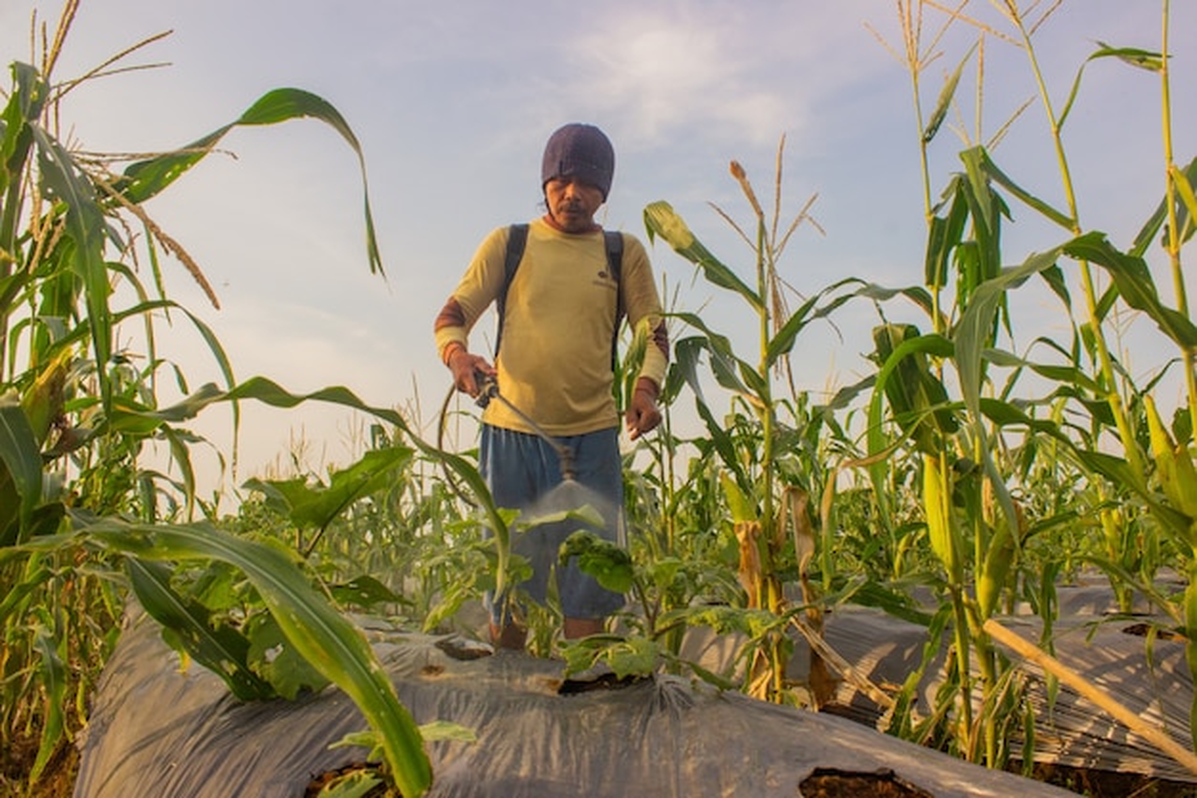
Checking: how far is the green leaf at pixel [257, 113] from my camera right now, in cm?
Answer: 223.7 centimeters
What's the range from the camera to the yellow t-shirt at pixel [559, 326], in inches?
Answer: 140.8 inches
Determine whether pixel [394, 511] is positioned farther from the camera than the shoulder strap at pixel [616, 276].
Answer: yes
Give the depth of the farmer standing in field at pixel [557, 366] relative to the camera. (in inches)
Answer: 139.4 inches
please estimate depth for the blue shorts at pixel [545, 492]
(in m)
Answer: 3.531 meters
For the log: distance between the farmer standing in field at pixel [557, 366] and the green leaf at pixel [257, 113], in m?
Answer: 1.455 meters
